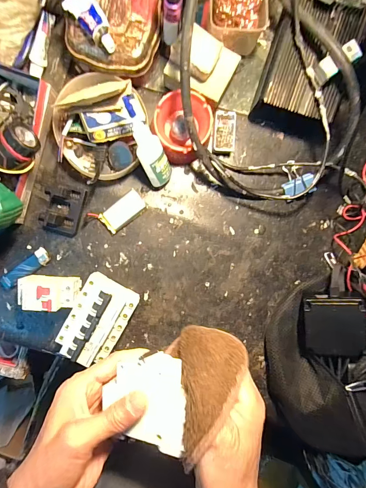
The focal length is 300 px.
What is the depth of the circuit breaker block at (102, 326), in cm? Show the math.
Edge pixels: (117, 283), (74, 362)
Real size ~ 12.9 cm
Apparent size = sqrt((117 - 74)**2 + (362 - 283)**2) = 90 px
Distance = focal length * real size / apparent size = 300 * 12.9 / 90 = 43.0 cm
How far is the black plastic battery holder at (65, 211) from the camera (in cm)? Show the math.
Edge pixels: (68, 186), (56, 234)
Real size ~ 7.2 cm
Apparent size = sqrt((68 - 56)**2 + (234 - 186)**2) = 49 px
Distance = focal length * real size / apparent size = 300 * 7.2 / 49 = 44.1 cm
